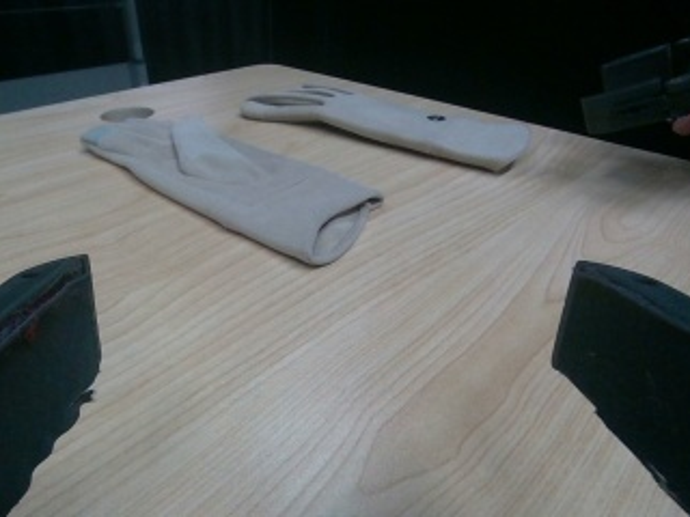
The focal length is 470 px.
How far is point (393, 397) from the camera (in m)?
0.165
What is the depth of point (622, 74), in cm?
32.9
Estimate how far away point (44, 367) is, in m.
0.071
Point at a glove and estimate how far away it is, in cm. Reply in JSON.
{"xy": [484, 145], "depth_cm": 33.7}
